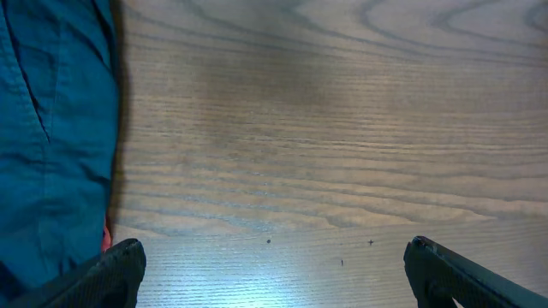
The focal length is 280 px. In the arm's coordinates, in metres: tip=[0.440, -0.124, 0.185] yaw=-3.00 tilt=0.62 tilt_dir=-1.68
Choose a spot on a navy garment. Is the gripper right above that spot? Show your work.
Navy garment: pixel (57, 54)
Spot straight below the gripper: (241, 214)
Offset right in the image ≈ -0.160 m
Offset up in the image ≈ 0.134 m
Image right, in the arm's axes = (cos(yaw), sin(yaw)) = (cos(-3.00), sin(-3.00)) = (-0.990, -0.141)
Image up, in the arm's axes = (-sin(yaw), cos(yaw)) = (0.141, -0.990)
Move = offset right · image right + offset up · image up = -0.160 · (-0.990, -0.141) + 0.134 · (0.141, -0.990) = (0.177, -0.110) m
Target = tip + move = (0.440, -0.124) + (0.177, -0.110) = (0.617, -0.234) m
Length of the move = √(0.177² + (-0.110)²) = 0.208 m
Lined up (within 0.02 m)? 0.208 ≥ 0.02, so no
